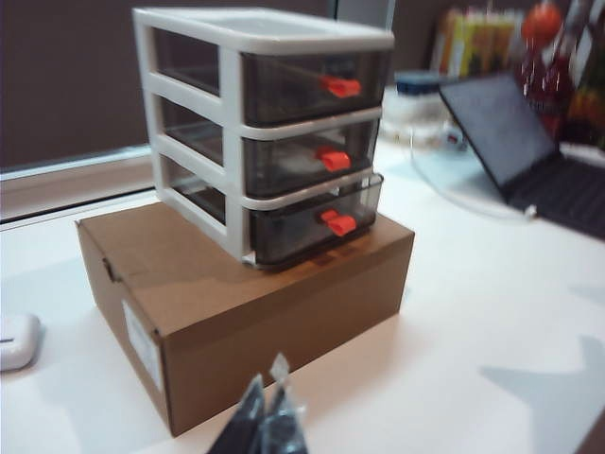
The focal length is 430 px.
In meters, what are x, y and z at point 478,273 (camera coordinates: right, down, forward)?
(0.195, 0.053, 0.500)

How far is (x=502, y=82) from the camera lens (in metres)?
0.920

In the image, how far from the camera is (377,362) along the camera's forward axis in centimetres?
36.6

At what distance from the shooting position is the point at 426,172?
783 millimetres

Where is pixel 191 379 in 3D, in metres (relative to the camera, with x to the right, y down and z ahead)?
(-0.075, 0.096, 0.273)

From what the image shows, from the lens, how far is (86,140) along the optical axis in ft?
2.195

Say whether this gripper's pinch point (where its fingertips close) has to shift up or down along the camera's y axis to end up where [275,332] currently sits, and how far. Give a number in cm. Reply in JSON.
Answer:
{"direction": "down", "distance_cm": 3.8}

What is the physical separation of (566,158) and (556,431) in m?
0.715

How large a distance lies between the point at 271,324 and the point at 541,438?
21.2 cm

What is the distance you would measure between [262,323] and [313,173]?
0.368 feet

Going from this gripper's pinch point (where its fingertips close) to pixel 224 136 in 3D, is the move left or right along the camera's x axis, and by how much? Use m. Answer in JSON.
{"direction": "left", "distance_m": 0.046}

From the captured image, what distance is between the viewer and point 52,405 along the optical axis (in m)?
0.301

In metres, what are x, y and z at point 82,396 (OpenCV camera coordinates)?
(-0.164, 0.121, 0.310)

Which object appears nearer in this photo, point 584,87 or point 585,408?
point 585,408

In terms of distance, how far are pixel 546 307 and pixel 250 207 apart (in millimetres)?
346

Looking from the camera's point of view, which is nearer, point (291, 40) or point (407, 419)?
point (291, 40)

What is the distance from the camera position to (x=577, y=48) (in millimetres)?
1008

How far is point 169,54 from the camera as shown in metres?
0.321

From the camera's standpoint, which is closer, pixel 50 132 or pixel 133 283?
pixel 133 283

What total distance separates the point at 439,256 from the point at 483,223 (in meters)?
0.135

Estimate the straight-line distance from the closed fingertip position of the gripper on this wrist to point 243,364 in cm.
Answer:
21.7

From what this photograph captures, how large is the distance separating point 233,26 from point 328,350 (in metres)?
0.260

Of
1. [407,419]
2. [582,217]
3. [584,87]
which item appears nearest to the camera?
[407,419]

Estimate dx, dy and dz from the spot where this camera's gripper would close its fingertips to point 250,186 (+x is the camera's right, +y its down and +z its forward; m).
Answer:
(-0.031, -0.065, 0.188)

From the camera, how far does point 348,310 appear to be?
0.365 m

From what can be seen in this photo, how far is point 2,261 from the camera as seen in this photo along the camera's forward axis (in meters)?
0.442

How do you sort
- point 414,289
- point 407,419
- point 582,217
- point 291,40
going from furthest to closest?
1. point 582,217
2. point 414,289
3. point 407,419
4. point 291,40
